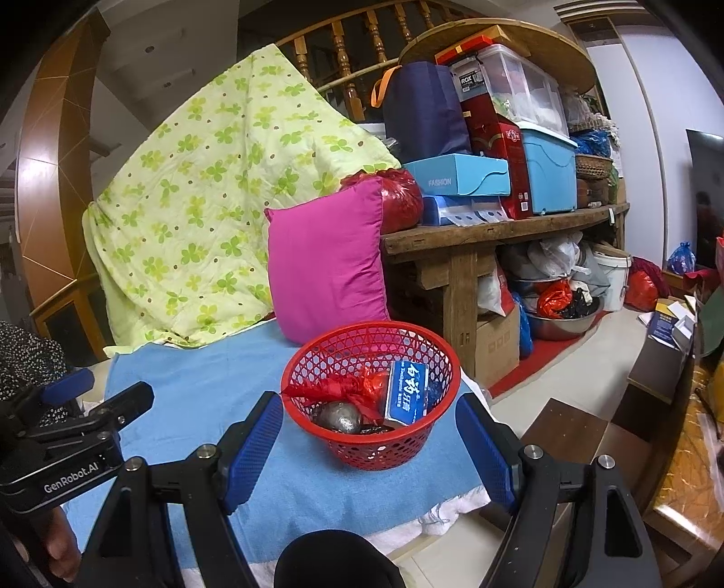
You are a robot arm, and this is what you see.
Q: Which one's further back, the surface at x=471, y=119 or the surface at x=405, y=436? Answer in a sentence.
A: The surface at x=471, y=119 sits farther back.
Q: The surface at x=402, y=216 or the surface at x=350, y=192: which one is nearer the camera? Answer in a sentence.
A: The surface at x=350, y=192 is nearer.
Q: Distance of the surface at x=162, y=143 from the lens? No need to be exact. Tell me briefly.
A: 853 mm from the camera.
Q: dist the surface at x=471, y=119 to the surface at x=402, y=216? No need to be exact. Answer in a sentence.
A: My estimate is 469 mm.
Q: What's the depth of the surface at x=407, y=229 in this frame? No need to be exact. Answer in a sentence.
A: That's 651 mm.
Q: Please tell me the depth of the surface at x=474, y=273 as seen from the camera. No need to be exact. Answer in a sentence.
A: The camera is 723 mm from the surface at x=474, y=273.
